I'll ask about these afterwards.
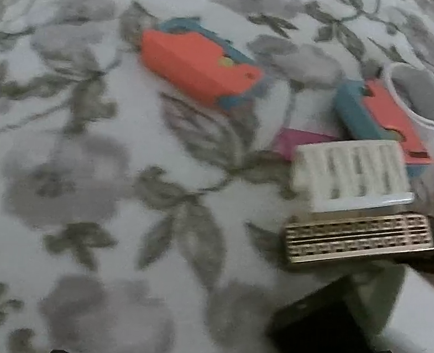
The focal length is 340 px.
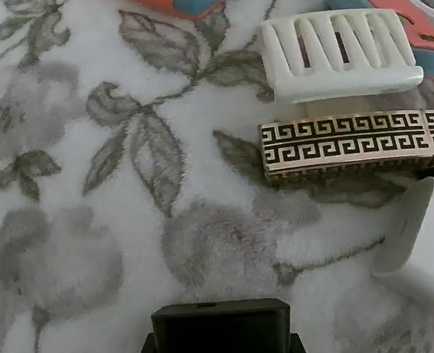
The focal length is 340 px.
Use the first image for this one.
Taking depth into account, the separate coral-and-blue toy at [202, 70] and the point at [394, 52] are 17.2cm apart.
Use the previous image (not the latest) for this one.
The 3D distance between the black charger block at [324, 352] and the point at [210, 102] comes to 13.7cm.
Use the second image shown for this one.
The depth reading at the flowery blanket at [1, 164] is 10.8cm.
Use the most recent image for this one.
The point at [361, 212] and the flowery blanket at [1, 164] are 12.6cm apart.
